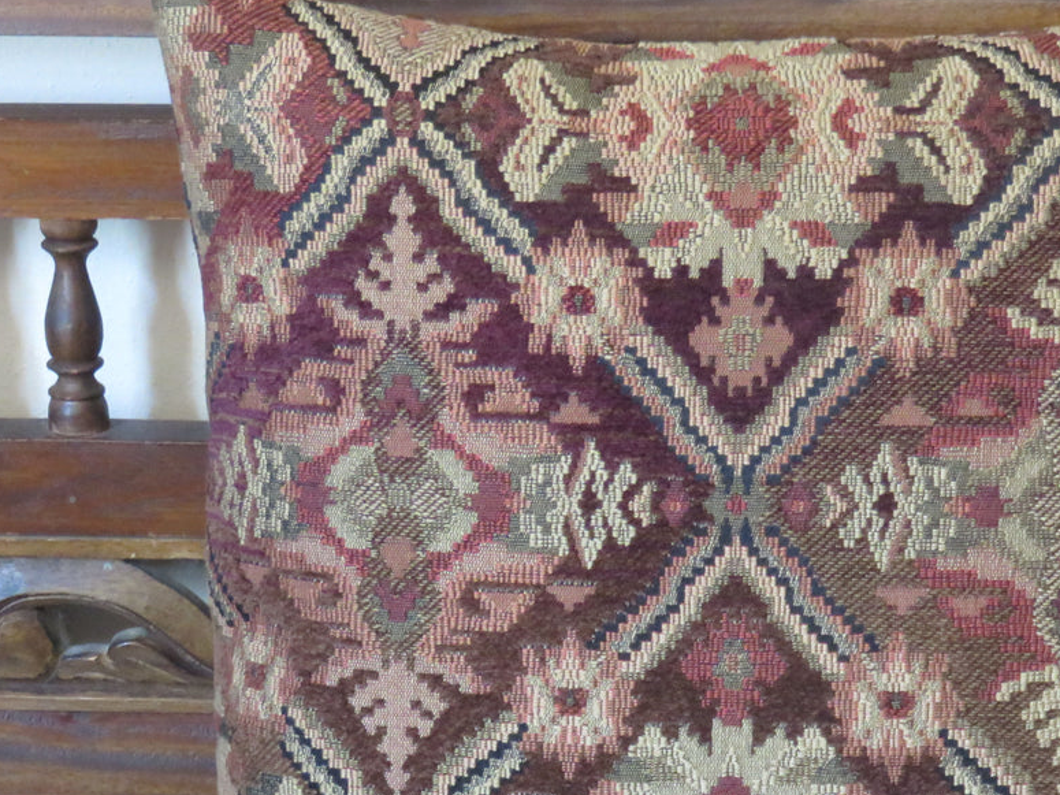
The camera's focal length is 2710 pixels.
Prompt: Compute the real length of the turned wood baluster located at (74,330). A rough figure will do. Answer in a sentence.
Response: Lengthwise, the turned wood baluster located at (74,330) comes in at around 0.09 m.

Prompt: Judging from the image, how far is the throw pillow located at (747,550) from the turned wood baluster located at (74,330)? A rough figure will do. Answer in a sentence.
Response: Going straight from the throw pillow located at (747,550) to the turned wood baluster located at (74,330) covers 0.33 m.

